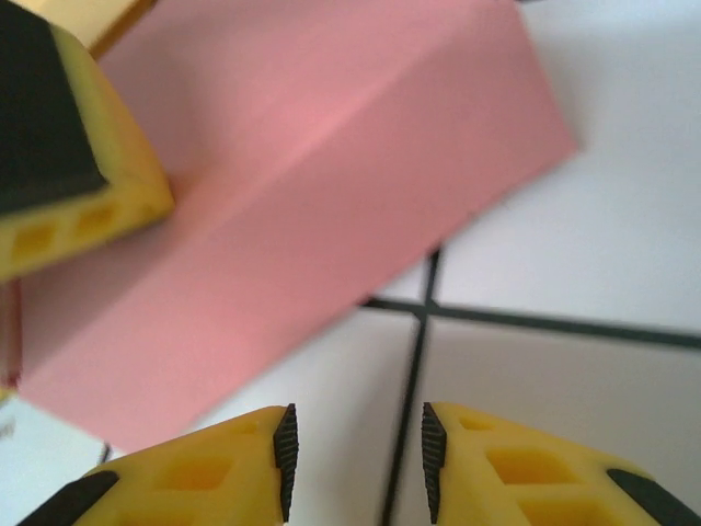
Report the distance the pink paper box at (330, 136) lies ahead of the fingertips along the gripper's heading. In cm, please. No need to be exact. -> 2 centimetres
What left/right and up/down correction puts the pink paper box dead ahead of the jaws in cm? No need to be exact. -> left 1 centimetre, up 6 centimetres
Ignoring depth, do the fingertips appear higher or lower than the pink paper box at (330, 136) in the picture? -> lower
